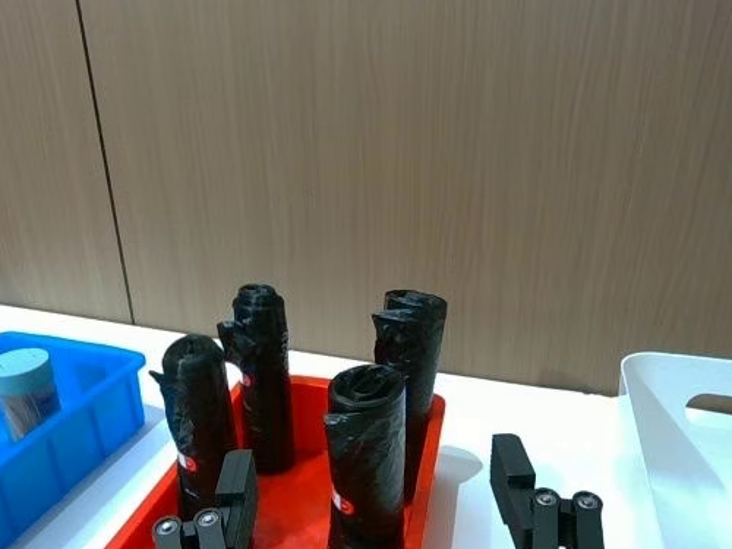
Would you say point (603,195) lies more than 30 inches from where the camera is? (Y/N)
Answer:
N.
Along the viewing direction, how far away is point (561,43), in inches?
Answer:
About 19.5 inches.
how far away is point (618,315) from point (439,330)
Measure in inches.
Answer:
About 9.6 inches.
